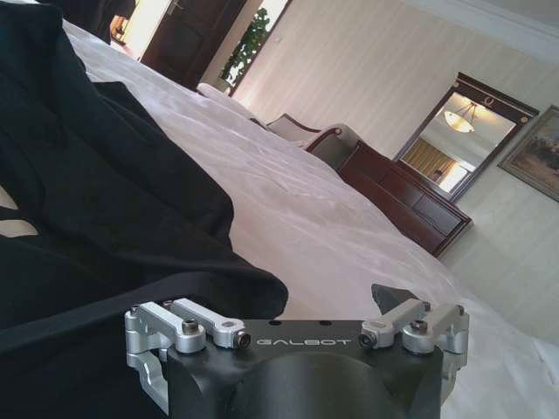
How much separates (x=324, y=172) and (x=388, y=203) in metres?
1.772

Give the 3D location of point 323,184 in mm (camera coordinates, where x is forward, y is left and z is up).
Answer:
(1076, -149, 85)

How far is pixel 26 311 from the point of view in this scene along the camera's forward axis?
17.3cm

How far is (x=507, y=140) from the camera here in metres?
2.931

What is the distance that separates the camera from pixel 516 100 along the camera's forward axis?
9.497 ft

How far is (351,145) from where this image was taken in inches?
124.71

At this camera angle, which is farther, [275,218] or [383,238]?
[383,238]

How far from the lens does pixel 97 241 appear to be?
23.2cm

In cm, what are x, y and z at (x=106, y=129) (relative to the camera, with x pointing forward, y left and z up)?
(32.7, 16.3, 7.9)

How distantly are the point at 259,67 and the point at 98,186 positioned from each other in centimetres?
457.5

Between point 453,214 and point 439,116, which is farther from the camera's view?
point 439,116

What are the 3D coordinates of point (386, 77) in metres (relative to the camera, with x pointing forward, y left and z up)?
(3.566, -1.153, 1.409)

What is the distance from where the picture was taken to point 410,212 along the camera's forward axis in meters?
2.875

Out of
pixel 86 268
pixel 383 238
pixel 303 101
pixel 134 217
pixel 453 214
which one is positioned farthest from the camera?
pixel 303 101

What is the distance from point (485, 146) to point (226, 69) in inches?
152.31

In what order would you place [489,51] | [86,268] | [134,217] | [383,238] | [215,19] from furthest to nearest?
[215,19]
[489,51]
[383,238]
[134,217]
[86,268]

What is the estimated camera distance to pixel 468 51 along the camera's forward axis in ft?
10.444

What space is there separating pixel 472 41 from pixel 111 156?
149.88 inches

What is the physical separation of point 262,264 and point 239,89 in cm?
455.3

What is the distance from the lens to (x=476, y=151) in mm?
3043

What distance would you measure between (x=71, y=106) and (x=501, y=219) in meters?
3.366

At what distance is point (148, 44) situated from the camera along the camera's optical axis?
4.418m

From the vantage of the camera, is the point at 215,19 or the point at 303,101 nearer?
the point at 303,101
